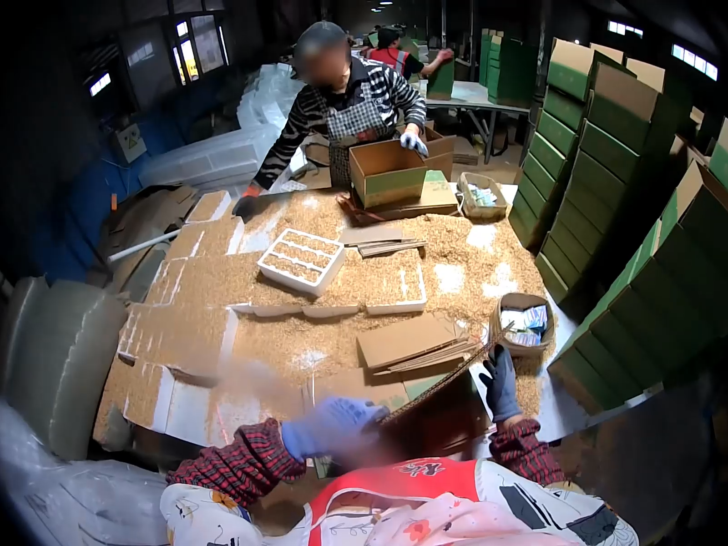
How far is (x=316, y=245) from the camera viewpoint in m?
0.900

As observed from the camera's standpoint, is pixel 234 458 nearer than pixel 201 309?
Yes

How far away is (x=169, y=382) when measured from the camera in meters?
0.745

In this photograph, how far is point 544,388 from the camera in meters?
0.666

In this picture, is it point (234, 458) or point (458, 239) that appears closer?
point (234, 458)

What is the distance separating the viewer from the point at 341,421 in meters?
0.328

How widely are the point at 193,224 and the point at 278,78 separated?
224.6 cm

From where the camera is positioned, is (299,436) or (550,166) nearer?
(299,436)

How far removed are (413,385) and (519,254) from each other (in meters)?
0.662

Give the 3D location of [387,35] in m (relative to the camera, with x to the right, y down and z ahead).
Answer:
(0.159, -1.785, 1.526)

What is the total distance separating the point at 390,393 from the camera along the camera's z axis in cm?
67.2

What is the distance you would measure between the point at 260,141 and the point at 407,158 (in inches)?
63.19

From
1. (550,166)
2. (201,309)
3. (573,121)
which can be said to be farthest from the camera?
(201,309)

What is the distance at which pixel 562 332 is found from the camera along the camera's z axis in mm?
762

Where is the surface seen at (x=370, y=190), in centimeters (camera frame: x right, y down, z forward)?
(2.1, -31.0, 101.6)

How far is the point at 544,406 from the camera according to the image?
0.629 meters

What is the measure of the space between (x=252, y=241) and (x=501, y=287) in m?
1.027

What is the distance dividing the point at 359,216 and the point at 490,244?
538 millimetres

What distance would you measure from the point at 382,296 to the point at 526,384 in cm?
52.3

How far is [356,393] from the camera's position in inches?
26.46

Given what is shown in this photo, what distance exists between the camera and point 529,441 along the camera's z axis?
0.357 meters

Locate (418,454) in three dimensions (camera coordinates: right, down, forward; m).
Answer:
(0.121, 0.413, 0.529)

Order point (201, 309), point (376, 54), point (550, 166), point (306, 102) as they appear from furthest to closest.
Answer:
point (376, 54), point (306, 102), point (201, 309), point (550, 166)
